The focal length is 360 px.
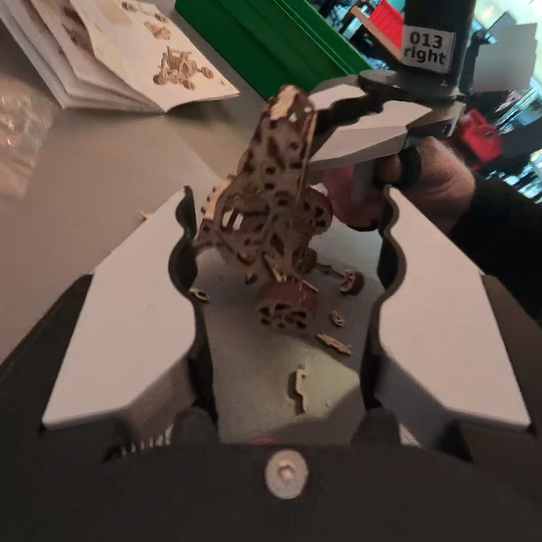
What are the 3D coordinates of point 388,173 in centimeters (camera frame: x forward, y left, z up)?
(22.1, -7.7, 6.5)

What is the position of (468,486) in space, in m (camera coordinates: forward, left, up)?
(0.051, -0.027, -0.028)

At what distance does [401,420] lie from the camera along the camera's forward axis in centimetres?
7.2

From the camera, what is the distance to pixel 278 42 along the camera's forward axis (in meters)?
0.41

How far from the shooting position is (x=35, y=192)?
20.2 cm

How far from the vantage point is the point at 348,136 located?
0.569 feet

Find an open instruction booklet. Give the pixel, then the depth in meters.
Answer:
[102, 48], 0.241 meters

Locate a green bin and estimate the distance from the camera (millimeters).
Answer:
[254, 15], 411 millimeters

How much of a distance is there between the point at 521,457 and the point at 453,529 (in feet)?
0.06

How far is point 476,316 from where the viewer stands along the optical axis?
0.08 meters

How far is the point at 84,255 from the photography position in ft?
0.66

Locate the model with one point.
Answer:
(268, 214)

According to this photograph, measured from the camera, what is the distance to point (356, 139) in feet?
0.57

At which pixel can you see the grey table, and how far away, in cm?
[1,237], 18.0 cm

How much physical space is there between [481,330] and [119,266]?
3.39 inches

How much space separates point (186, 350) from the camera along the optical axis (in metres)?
0.07
